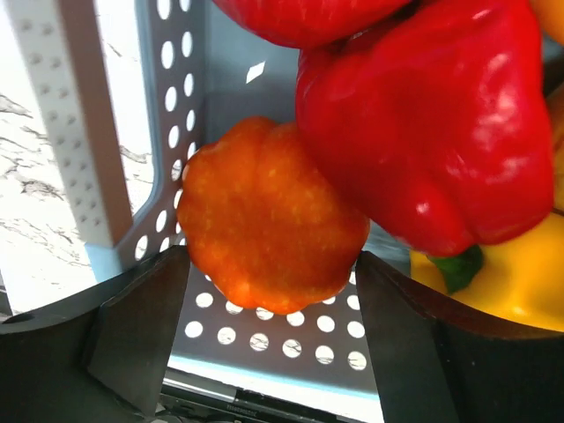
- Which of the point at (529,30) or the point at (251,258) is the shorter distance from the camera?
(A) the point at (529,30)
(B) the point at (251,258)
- A
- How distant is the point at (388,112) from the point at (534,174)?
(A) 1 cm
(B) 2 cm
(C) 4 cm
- C
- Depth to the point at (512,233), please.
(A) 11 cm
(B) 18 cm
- A
